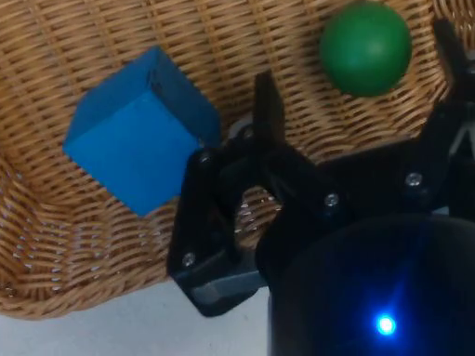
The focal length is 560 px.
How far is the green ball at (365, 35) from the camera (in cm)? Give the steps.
Real size ≈ 4.4 cm
Endpoints: (365, 0), (365, 96)
Apparent size = 96 - 0 = 96 px
Distance from the camera = focal length · real size / apparent size = 560 · 4.4 / 96 = 25.7 cm
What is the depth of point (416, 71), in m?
0.307
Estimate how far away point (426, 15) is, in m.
0.293
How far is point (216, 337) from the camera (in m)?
0.411
